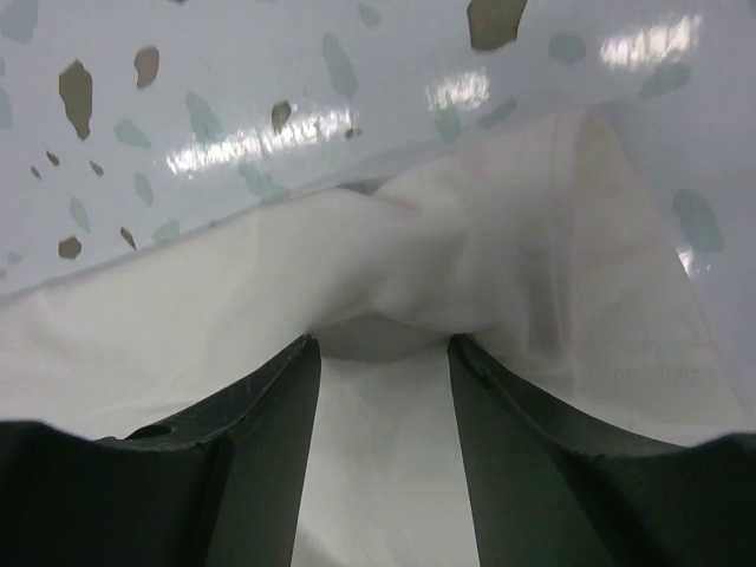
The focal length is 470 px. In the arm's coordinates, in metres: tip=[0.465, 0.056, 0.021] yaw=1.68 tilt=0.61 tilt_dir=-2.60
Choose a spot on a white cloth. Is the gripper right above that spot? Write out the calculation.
White cloth: at (526, 242)
Going straight down, the gripper lands at: (388, 338)
Offset right in the picture ≈ 0.041 m
Offset up in the picture ≈ 0.036 m
Picture right, in the arm's axes = (cos(yaw), sin(yaw)) = (cos(1.68), sin(1.68)) = (-0.109, 0.994)
Picture up, in the arm's axes = (-sin(yaw), cos(yaw)) = (-0.994, -0.109)
Move = offset right · picture right + offset up · picture up = 0.041 · (-0.109, 0.994) + 0.036 · (-0.994, -0.109) = (-0.040, 0.037) m
Target = tip + move = (0.465, 0.056) + (-0.040, 0.037) = (0.425, 0.093) m
Distance to move = √((-0.040)² + 0.037²) = 0.054 m
Lined up (within 0.02 m)? 0.054 ≥ 0.02, so no
